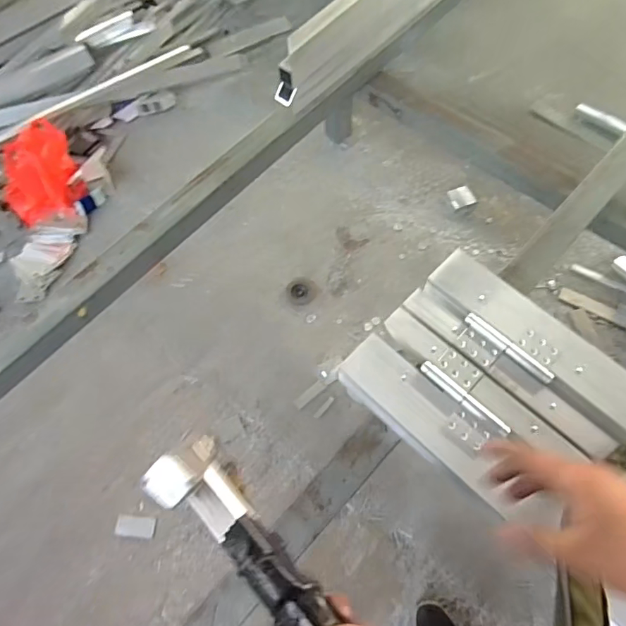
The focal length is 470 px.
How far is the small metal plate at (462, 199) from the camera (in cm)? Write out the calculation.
Opposite edges: (450, 204), (474, 195)
True span ≈ 9.3 cm
Span in pixels = √((474 − 450)² + (204 − 195)²) = 26 px
Distance = focal length × true span / span in pixels = 470 × 9.3 / 26 = 168.1 cm
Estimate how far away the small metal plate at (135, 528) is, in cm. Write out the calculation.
Opposite edges: (115, 525), (155, 528)
True span ≈ 10.9 cm
Span in pixels = √((155 − 115)² + (528 − 525)²) = 40 px
Distance = focal length × true span / span in pixels = 470 × 10.9 / 40 = 128.1 cm
